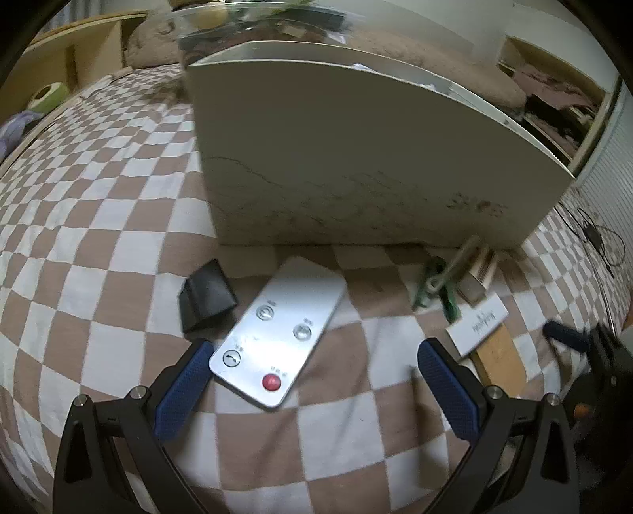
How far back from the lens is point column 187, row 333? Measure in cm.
11.0 centimetres

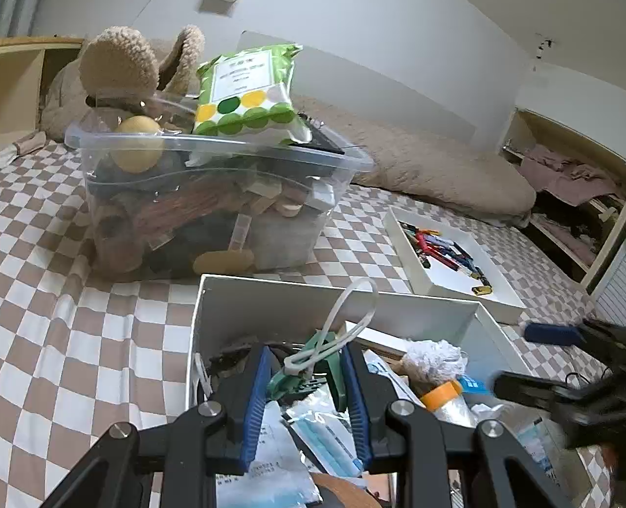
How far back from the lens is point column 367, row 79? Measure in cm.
104.5 centimetres

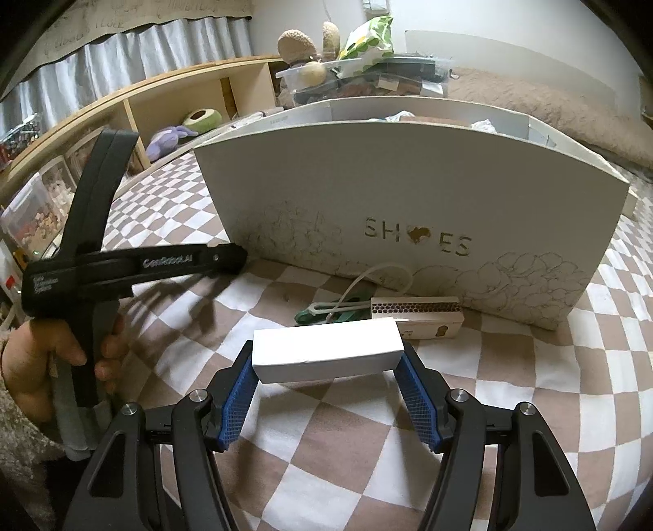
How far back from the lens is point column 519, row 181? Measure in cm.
8.5 centimetres

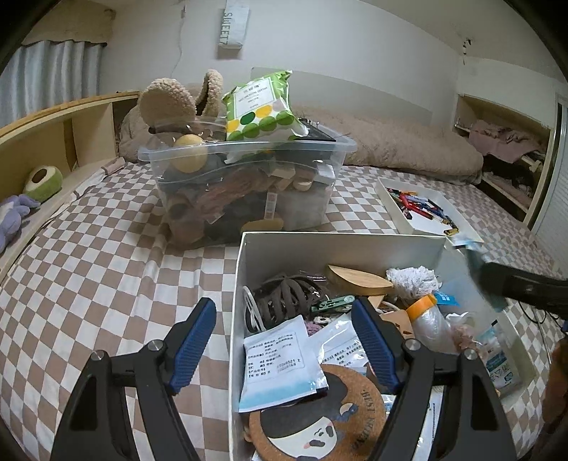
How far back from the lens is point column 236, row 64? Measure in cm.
83.8 centimetres

